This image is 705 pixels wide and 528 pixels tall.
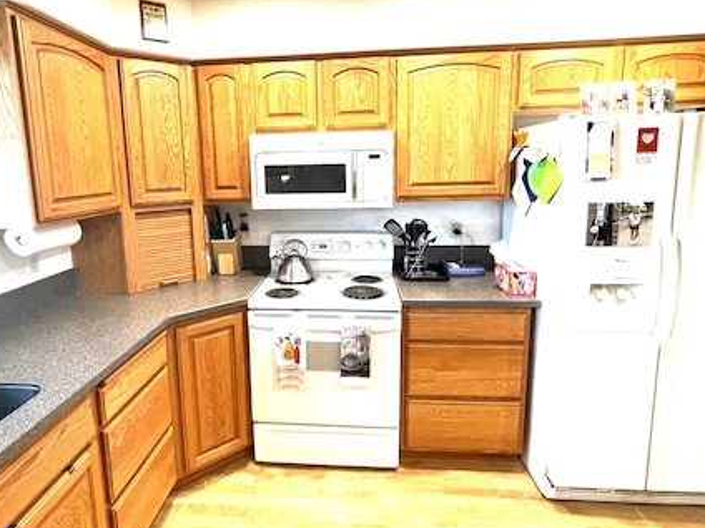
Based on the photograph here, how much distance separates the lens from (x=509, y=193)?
2.25 metres

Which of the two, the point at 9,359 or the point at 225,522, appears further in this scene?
the point at 225,522

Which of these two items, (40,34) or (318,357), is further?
(318,357)

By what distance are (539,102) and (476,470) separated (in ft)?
6.00

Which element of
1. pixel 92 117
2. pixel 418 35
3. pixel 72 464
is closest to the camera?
pixel 72 464

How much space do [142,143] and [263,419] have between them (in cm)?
146

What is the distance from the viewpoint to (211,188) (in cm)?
224

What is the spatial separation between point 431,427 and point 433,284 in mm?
693

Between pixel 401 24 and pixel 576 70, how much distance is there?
867 millimetres

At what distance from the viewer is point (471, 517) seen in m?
1.95

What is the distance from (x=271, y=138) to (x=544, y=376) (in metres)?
1.68

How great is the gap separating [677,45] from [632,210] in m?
0.99

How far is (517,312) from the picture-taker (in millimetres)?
2059

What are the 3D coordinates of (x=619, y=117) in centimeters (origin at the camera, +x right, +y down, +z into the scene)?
(98, -56, 164)

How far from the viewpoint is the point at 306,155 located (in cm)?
210

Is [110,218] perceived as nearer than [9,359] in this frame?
No

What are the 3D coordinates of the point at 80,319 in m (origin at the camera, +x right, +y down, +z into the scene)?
(-1.14, 0.23, 1.74)

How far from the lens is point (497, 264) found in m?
2.26

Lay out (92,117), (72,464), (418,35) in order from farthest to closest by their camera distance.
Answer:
(418,35)
(92,117)
(72,464)

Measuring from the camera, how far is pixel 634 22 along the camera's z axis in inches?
80.3

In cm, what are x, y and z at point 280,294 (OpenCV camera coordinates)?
(-37, 14, 214)

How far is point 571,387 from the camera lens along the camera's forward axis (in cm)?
191

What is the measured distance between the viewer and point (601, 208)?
172 centimetres
